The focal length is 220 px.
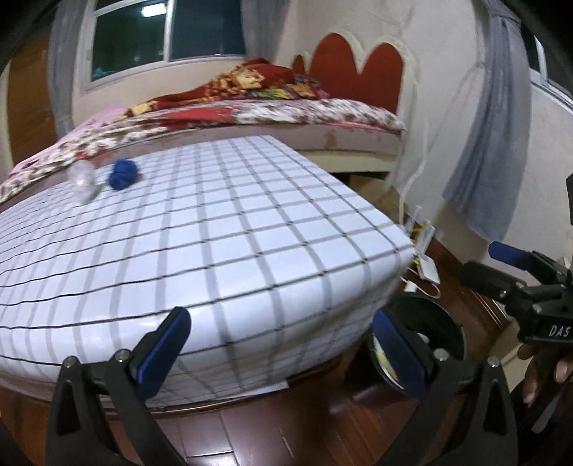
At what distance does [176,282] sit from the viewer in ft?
0.552

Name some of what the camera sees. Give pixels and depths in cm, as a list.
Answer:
- gridded tabletop [251,229]: 22.5 cm

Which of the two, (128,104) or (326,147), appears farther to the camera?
(128,104)

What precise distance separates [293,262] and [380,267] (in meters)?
0.087

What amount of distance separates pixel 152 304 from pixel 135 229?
0.124 meters

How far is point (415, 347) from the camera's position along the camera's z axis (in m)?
0.067

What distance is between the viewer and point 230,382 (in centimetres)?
24.7

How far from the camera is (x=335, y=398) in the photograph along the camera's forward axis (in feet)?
1.418

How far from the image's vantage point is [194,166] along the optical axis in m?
0.379

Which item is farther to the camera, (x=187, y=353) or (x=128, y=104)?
(x=128, y=104)

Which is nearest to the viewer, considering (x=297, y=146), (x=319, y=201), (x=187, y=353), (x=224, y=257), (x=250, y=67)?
(x=187, y=353)

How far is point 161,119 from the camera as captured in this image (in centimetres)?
49.9

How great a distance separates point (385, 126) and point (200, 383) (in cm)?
104.6

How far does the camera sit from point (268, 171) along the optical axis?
0.354m

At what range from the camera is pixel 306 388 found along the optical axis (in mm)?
456

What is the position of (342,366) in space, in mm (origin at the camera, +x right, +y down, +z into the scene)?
(166, 324, 501)

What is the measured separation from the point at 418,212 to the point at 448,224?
0.170 meters

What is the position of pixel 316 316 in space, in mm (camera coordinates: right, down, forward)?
(32, 64, 186)
